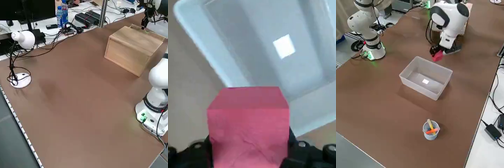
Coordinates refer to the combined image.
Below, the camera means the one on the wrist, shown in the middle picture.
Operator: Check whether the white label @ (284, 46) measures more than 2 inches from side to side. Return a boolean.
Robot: False
